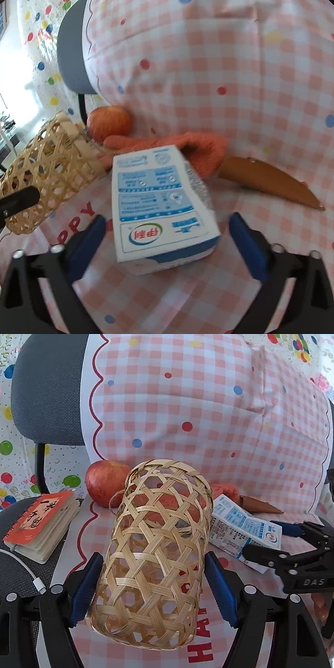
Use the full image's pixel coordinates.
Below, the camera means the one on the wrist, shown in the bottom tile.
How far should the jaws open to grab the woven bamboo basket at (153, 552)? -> ~6.1 cm
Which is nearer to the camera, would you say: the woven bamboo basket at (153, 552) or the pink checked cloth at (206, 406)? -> the woven bamboo basket
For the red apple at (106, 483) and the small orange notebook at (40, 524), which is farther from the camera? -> the red apple
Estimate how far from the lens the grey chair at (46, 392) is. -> ~17.4 cm
